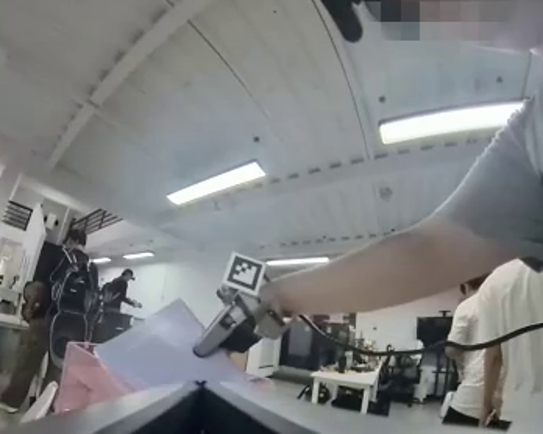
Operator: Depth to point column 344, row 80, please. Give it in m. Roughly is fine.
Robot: 1.8 m
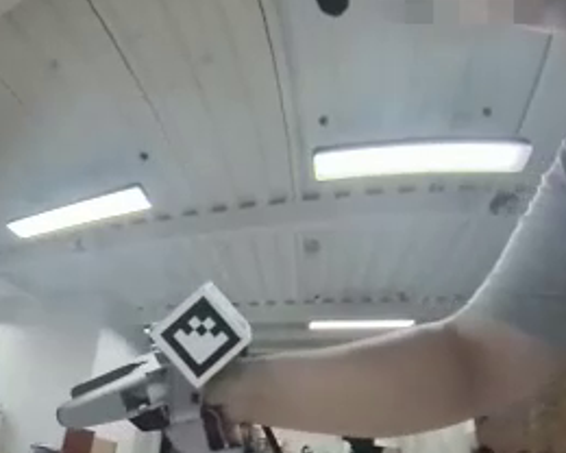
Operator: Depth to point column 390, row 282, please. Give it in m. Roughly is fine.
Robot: 4.0 m
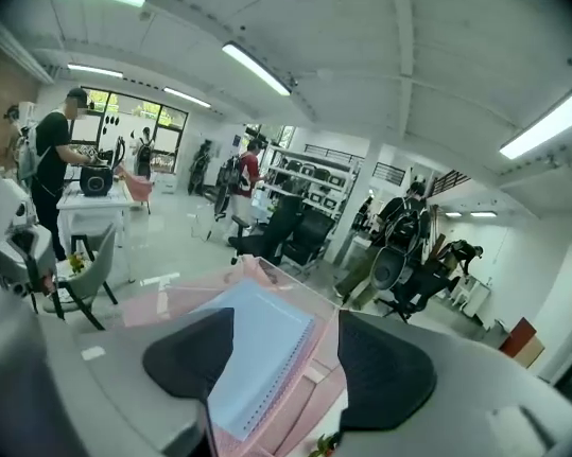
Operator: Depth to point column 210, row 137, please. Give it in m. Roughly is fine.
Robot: 4.9 m
